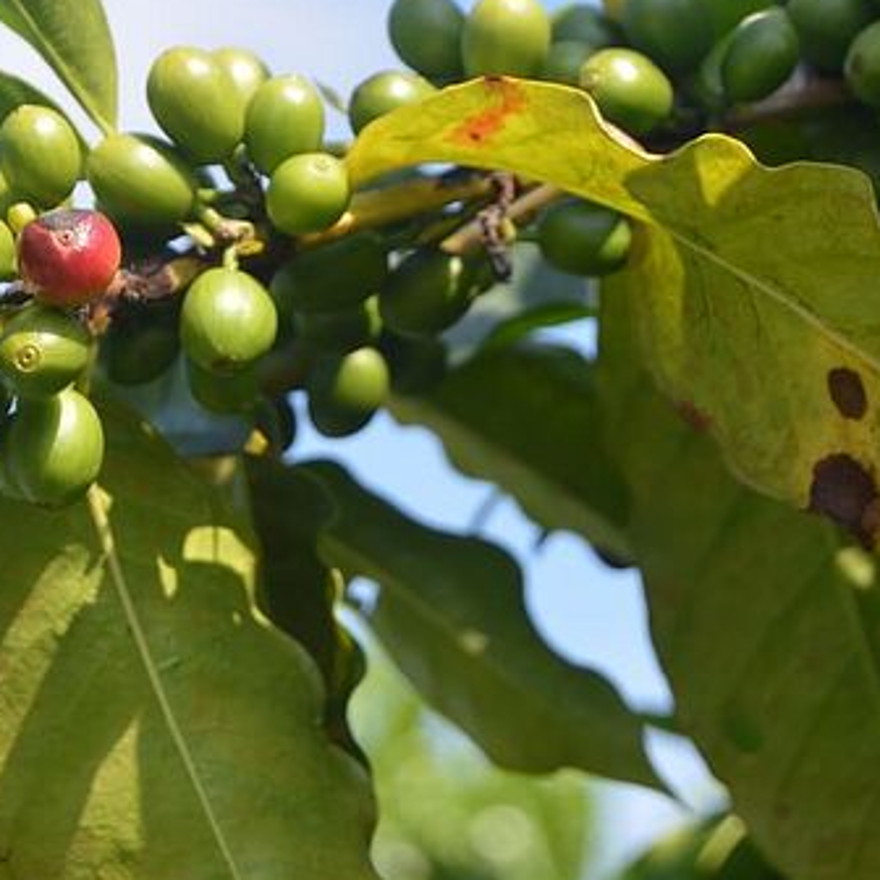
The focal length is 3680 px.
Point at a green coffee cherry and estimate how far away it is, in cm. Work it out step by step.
Pixel: (51, 449)
Edges: (3, 491), (95, 409)
Apparent size = sqrt((95 - 3)^2 + (491 - 409)^2) = 123 px
Actual size: about 1.5 cm
Depth = focal length * actual size / apparent size = 3680 * 1.5 / 123 = 44.9 cm
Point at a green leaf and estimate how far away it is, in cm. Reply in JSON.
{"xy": [794, 341], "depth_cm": 47.1}
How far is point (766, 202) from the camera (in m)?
0.46
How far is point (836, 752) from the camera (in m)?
0.53
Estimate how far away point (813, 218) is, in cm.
45.7
